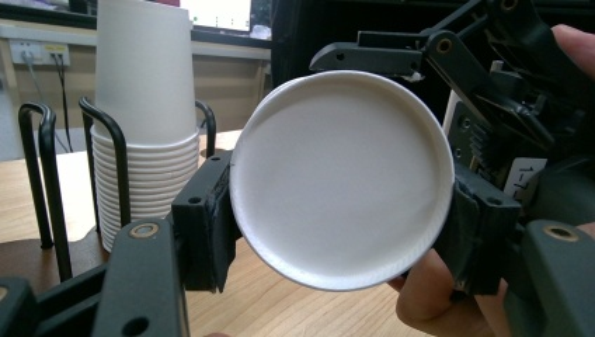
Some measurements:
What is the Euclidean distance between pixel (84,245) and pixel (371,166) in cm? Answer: 25.7
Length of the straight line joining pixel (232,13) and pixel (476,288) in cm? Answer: 209.2
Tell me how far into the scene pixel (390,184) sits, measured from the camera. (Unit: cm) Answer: 8.6
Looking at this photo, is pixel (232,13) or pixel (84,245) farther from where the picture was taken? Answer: pixel (232,13)
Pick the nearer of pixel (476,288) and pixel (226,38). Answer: pixel (476,288)
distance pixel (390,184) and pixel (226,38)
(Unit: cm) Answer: 159.5
